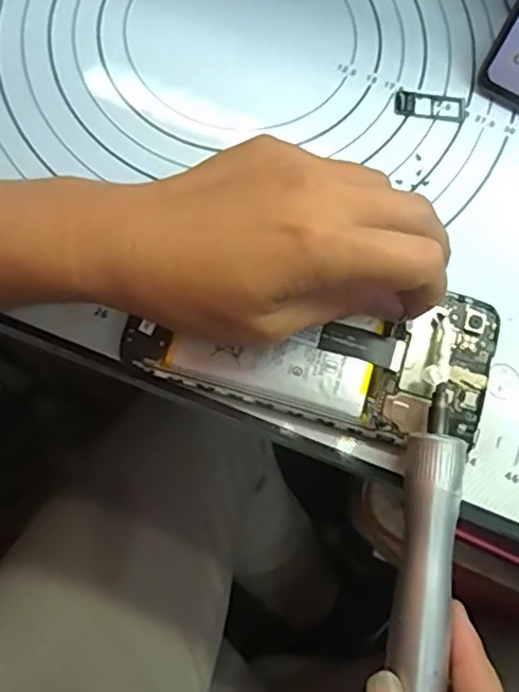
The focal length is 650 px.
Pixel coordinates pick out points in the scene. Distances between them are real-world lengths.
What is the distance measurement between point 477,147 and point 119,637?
39.5cm

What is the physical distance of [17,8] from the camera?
34.1cm

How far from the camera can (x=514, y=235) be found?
31.6cm

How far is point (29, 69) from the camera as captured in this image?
1.089 ft

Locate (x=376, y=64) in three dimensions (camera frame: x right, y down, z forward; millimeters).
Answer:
(64, -155, 339)

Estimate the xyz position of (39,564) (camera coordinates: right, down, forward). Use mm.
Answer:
(-159, 157, 497)

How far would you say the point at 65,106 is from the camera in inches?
13.07

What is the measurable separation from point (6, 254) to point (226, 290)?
0.271 ft

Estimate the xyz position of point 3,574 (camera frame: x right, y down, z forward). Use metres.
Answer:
(-0.189, 0.167, 0.507)

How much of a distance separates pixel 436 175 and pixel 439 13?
10.6 cm

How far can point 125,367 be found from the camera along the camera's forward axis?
293mm

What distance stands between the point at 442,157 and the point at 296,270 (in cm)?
14.1

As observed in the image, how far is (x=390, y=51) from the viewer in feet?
1.122

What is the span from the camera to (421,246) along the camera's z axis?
23.7 cm

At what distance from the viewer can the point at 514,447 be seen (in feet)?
0.954

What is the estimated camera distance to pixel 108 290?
24.8 centimetres

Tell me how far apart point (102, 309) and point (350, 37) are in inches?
7.88
